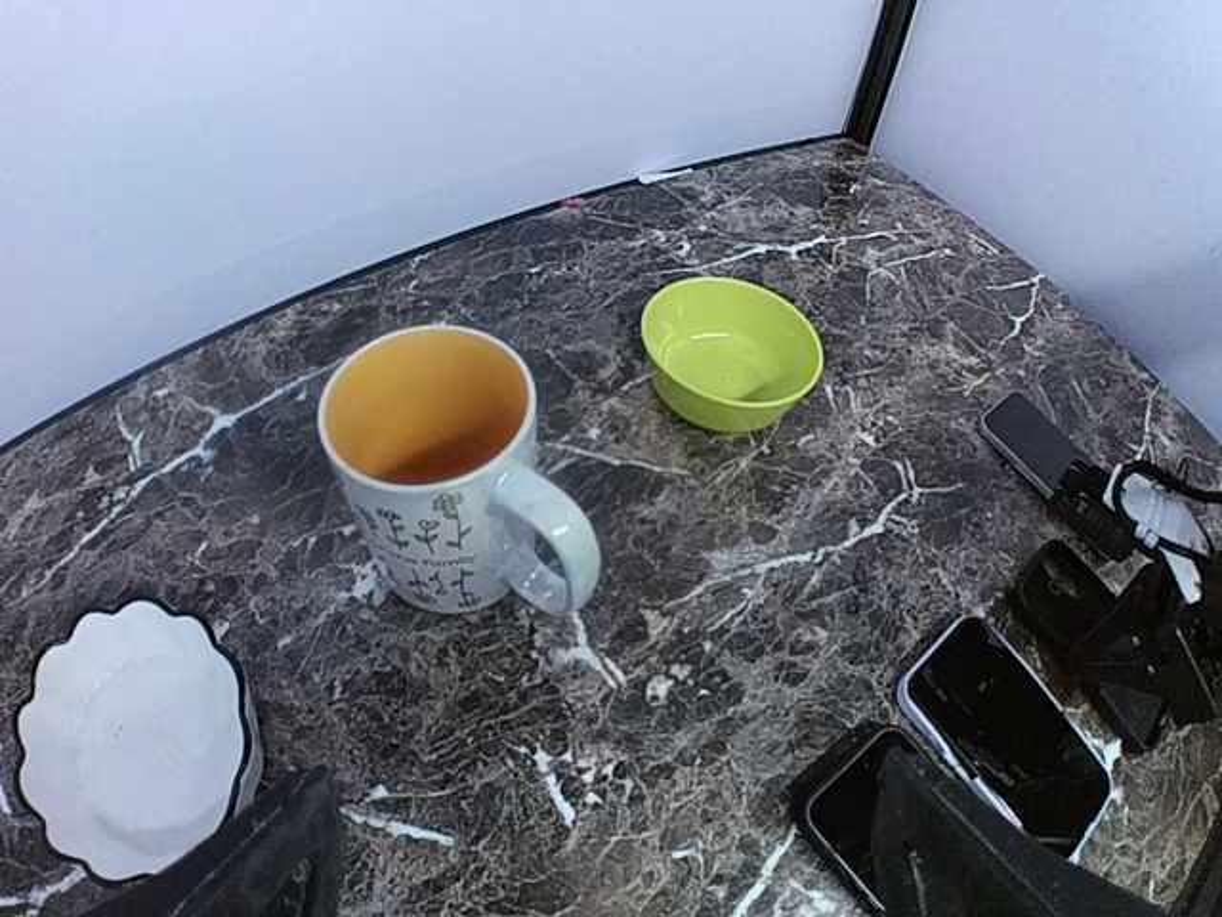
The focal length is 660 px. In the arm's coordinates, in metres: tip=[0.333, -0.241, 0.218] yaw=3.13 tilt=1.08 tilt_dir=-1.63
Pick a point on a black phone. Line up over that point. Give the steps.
Black phone: at (833, 797)
Spot straight below the gripper: (567, 865)
Gap right in the image ≈ 0.125 m
Gap up in the image ≈ 0.025 m
Image right, in the arm's axes = (cos(yaw), sin(yaw)) = (cos(3.13), sin(3.13)) = (-1.000, 0.012)
Image up, in the arm's axes = (-sin(yaw), cos(yaw)) = (-0.012, -1.000)
Move = gap right × image right + gap up × image up = 0.125 × (-1.000, 0.012) + 0.025 × (-0.012, -1.000) = (-0.125, -0.024) m
Goal = tip + move = (0.333, -0.241) + (-0.125, -0.024) = (0.208, -0.265) m
Length of the move = √((-0.125)² + (-0.024)²) = 0.127 m
Lined up before moving (within 0.02 m)? 0.127 ≥ 0.02, so no
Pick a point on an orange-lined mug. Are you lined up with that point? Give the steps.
Orange-lined mug: at (426, 415)
Spot straight below the gripper: (567, 865)
Gap right in the image ≈ -0.072 m
Gap up in the image ≈ 0.189 m
Image right, in the arm's axes = (cos(yaw), sin(yaw)) = (cos(3.13), sin(3.13)) = (-1.000, 0.012)
Image up, in the arm's axes = (-sin(yaw), cos(yaw)) = (-0.012, -1.000)
Move = gap right × image right + gap up × image up = -0.072 × (-1.000, 0.012) + 0.189 × (-0.012, -1.000) = (0.070, -0.190) m
Goal = tip + move = (0.333, -0.241) + (0.070, -0.190) = (0.403, -0.431) m
Length of the move = √(0.070² + (-0.190)²) = 0.202 m
Lined up (within 0.02 m)? 0.202 ≥ 0.02, so no
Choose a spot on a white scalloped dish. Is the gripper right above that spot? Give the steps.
White scalloped dish: at (138, 730)
Spot straight below the gripper: (567, 865)
Gap right in the image ≈ -0.218 m
Gap up in the image ≈ 0.035 m
Image right, in the arm's axes = (cos(yaw), sin(yaw)) = (cos(3.13), sin(3.13)) = (-1.000, 0.012)
Image up, in the arm's axes = (-sin(yaw), cos(yaw)) = (-0.012, -1.000)
Move = gap right × image right + gap up × image up = -0.218 × (-1.000, 0.012) + 0.035 × (-0.012, -1.000) = (0.218, -0.038) m
Goal = tip + move = (0.333, -0.241) + (0.218, -0.038) = (0.551, -0.279) m
Length of the move = √(0.218² + (-0.038)²) = 0.221 m
Lined up (within 0.02 m)? 0.221 ≥ 0.02, so no
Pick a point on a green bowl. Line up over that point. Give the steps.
Green bowl: at (736, 354)
Spot straight below the gripper: (567, 865)
Gap right in the image ≈ 0.106 m
Gap up in the image ≈ 0.306 m
Image right, in the arm's axes = (cos(yaw), sin(yaw)) = (cos(3.13), sin(3.13)) = (-1.000, 0.012)
Image up, in the arm's axes = (-sin(yaw), cos(yaw)) = (-0.012, -1.000)
Move = gap right × image right + gap up × image up = 0.106 × (-1.000, 0.012) + 0.306 × (-0.012, -1.000) = (-0.110, -0.305) m
Goal = tip + move = (0.333, -0.241) + (-0.110, -0.305) = (0.223, -0.546) m
Length of the move = √((-0.110)² + (-0.305)²) = 0.324 m
Lined up before moving (within 0.02 m)? 0.324 ≥ 0.02, so no
